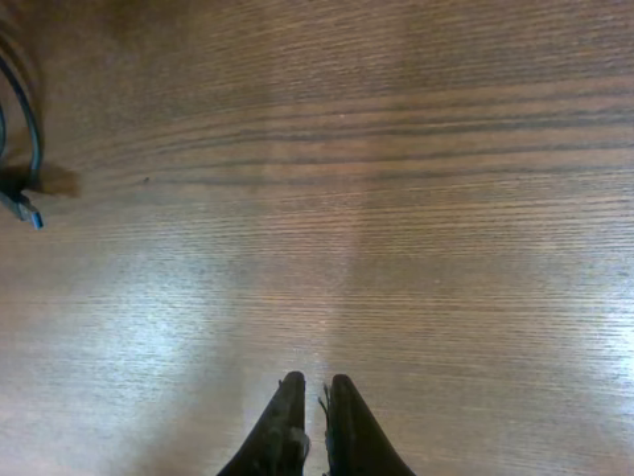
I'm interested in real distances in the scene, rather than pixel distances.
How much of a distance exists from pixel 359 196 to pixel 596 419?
16.8 cm

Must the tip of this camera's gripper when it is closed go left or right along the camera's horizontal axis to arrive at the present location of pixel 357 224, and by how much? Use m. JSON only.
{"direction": "right", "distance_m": 0.019}

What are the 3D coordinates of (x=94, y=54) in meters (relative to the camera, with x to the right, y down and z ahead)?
(-0.113, -0.093, 0.218)

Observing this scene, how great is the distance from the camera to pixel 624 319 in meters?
0.195

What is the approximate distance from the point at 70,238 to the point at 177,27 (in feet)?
0.489

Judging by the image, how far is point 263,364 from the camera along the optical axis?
0.264 metres

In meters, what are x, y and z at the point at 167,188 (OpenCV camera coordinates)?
(-0.082, -0.027, 0.235)

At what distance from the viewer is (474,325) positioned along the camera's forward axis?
0.216 meters

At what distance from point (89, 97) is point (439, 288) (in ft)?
0.684

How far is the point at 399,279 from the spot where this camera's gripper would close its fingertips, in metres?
0.131

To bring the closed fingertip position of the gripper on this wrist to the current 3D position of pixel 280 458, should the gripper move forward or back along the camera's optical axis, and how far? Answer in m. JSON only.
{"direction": "back", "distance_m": 0.035}

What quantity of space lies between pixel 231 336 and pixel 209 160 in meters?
0.108

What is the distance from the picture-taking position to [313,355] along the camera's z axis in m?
0.251

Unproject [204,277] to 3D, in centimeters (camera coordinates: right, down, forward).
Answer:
(-6.6, 2.3, 25.1)

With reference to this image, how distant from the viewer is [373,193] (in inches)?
8.09

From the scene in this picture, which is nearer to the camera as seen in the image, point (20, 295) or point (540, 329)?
point (540, 329)

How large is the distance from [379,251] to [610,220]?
10.2 centimetres

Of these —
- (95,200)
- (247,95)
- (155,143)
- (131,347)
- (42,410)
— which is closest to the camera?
(247,95)

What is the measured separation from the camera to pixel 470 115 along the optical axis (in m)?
0.181

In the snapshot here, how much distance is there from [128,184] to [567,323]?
24.0 centimetres

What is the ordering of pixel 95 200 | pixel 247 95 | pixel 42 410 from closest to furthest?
1. pixel 247 95
2. pixel 95 200
3. pixel 42 410

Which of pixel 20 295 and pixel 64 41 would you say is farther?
pixel 20 295

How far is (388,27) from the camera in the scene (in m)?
0.177

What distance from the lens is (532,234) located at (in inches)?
7.57

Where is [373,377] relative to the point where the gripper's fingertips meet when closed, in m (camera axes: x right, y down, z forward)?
(0.032, 0.045, 0.151)

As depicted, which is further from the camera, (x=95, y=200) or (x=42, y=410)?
(x=42, y=410)

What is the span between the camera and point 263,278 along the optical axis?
0.240 m
